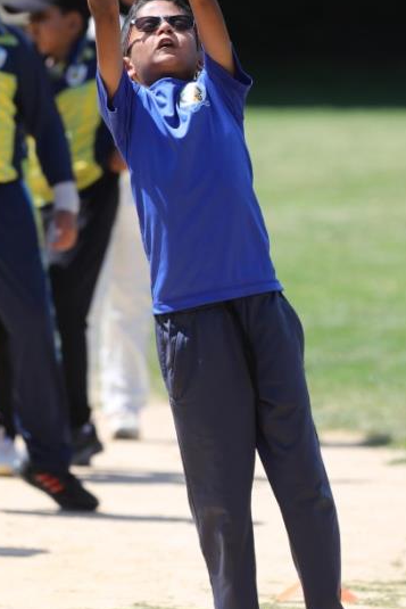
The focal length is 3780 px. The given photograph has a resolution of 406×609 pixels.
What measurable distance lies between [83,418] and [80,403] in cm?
10

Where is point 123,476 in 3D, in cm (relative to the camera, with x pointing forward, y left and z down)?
(1818, 38, 82)

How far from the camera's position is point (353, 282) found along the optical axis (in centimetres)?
2941

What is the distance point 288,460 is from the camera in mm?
10098

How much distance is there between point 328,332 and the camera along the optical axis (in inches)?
1007

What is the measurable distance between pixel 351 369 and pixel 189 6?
11.7 meters

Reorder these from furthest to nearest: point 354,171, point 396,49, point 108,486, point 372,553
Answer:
point 396,49
point 354,171
point 108,486
point 372,553

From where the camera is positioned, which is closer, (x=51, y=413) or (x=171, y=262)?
(x=171, y=262)

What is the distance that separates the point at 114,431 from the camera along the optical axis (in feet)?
65.5

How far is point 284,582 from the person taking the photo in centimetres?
1379

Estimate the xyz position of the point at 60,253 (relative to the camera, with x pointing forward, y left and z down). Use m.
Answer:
(17.90, 0.67, -0.24)

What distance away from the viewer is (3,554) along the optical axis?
47.4ft

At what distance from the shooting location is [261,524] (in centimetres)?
1587

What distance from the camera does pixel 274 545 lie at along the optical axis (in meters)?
15.0

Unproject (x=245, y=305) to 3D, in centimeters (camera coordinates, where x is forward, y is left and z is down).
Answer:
(1007, -11, 0)

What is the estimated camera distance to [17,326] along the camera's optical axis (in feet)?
52.3

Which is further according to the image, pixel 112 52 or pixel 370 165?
pixel 370 165

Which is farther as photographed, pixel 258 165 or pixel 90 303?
pixel 258 165

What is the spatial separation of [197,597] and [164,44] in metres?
3.23

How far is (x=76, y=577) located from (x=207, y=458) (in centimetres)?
380

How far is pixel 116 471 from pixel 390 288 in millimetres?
10708

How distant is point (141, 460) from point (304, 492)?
8.94m

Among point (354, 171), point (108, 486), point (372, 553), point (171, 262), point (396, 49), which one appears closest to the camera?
point (171, 262)
